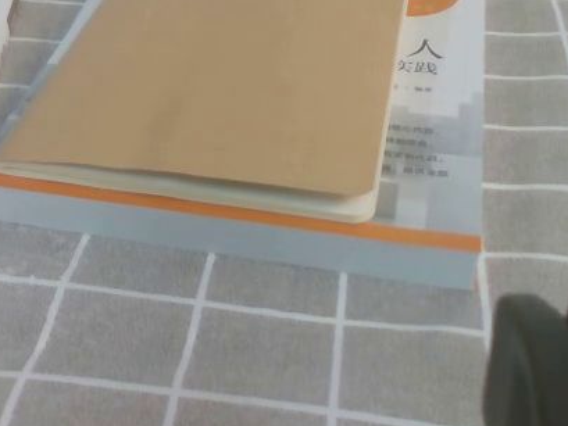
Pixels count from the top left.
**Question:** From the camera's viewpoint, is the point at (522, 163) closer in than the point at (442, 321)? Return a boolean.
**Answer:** False

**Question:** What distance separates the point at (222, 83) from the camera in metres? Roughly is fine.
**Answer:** 0.34 m.

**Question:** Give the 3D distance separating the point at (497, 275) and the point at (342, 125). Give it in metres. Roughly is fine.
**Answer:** 0.08 m.

